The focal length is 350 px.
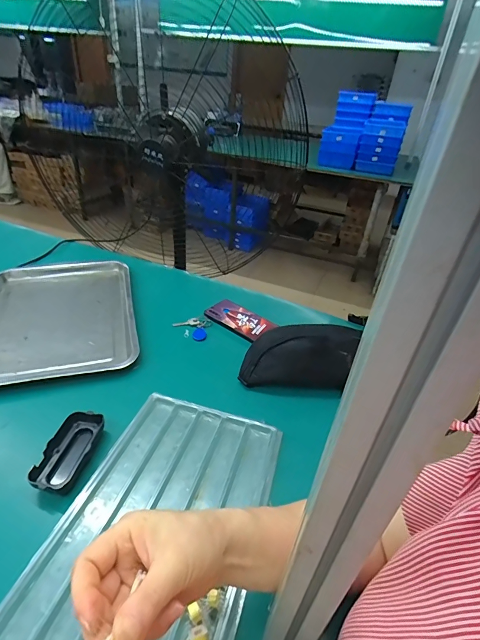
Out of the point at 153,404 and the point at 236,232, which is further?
the point at 236,232

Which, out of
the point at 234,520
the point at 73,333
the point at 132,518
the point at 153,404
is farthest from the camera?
the point at 73,333

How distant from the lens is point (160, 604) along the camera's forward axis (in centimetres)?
20.1

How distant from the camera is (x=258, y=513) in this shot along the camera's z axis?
11.57 inches

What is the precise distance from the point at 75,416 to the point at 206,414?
183mm

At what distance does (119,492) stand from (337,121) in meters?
2.684

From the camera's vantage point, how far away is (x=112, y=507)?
41.7 centimetres

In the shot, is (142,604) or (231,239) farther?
(231,239)

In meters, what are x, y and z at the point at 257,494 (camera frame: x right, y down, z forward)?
(0.022, 0.217, 0.435)

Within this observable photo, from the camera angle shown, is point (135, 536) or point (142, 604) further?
point (135, 536)

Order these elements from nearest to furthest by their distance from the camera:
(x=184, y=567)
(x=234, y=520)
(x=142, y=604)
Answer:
(x=142, y=604) → (x=184, y=567) → (x=234, y=520)

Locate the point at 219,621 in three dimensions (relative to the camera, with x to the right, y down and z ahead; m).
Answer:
(-0.019, 0.275, 0.318)

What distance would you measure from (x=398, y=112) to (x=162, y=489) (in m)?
2.318

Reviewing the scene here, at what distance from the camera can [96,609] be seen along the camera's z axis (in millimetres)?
195

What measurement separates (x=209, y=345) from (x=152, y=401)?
0.170m

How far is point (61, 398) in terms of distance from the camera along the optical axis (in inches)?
22.94

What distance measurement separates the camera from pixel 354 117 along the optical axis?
2.301 m

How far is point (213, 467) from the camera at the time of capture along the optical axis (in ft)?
1.510

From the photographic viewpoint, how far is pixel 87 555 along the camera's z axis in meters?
0.220

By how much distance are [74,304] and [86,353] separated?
17.9 centimetres

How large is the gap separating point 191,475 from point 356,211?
2.627 metres

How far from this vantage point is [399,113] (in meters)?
2.048

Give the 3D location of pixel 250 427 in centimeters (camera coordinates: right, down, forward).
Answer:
(1.6, 15.7, 50.6)
